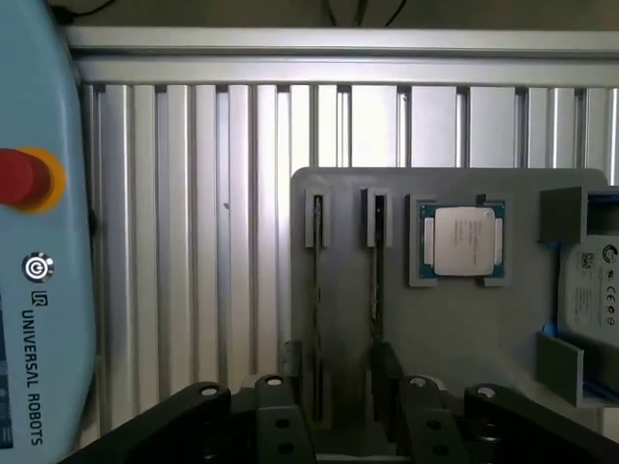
[request] Any idea how wide the square silver processor is?
[reply] approximately 4.9 cm
[request] Of the red button and the square silver processor, which is a longer way from the camera?
[reply] the square silver processor
